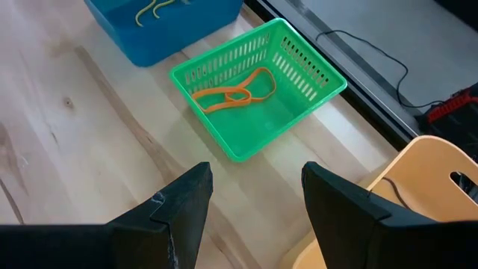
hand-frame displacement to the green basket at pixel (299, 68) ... 6.2 centimeters right; 2.5 centimeters up; 20.3 centimeters forward
